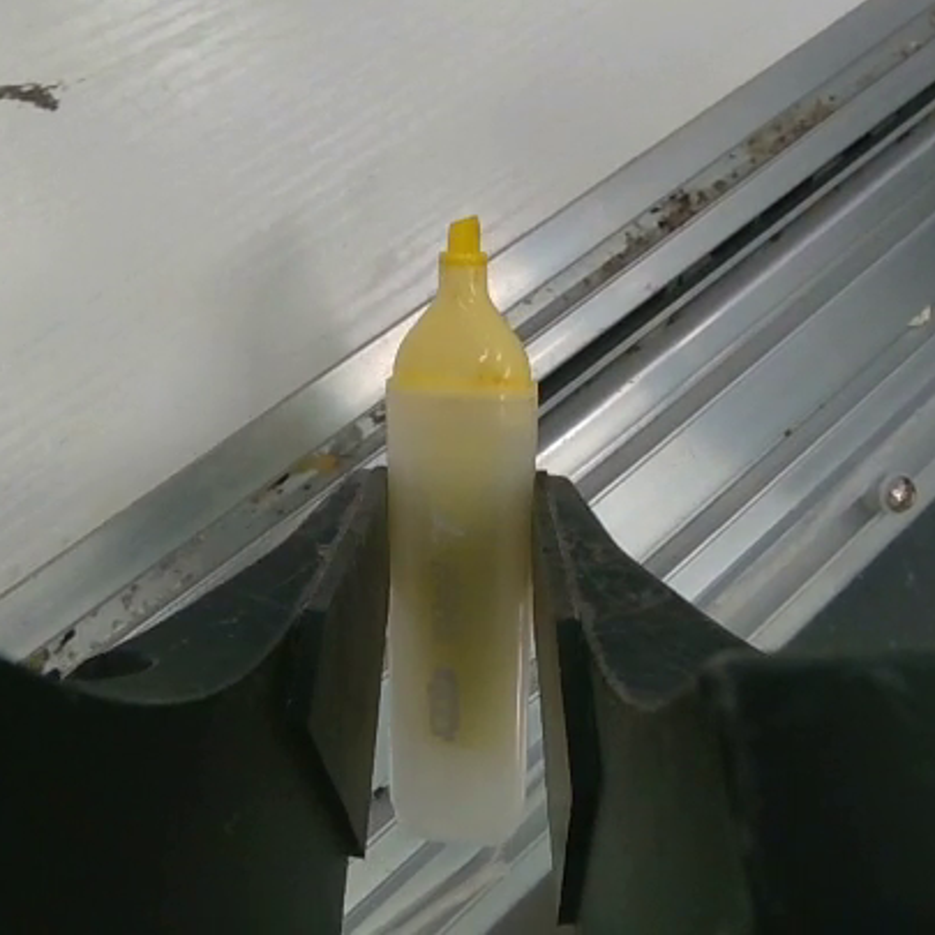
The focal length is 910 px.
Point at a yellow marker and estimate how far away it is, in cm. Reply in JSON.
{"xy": [462, 393], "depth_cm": 13.1}
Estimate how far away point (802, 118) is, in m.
0.227
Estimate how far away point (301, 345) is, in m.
0.178
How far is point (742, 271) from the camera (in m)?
0.224
